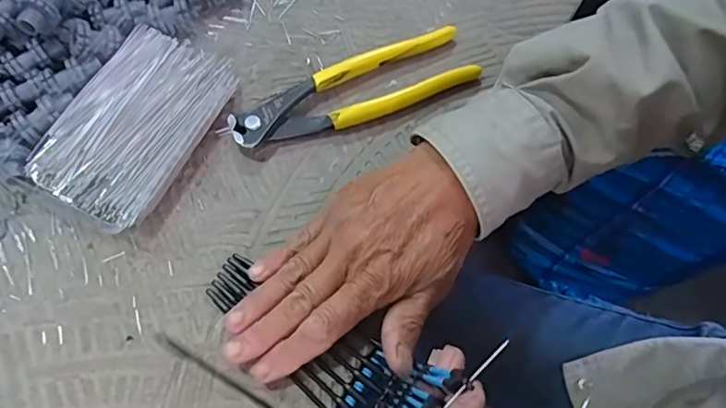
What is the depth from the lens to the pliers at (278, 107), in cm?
34.3
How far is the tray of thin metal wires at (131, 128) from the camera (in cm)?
33.5
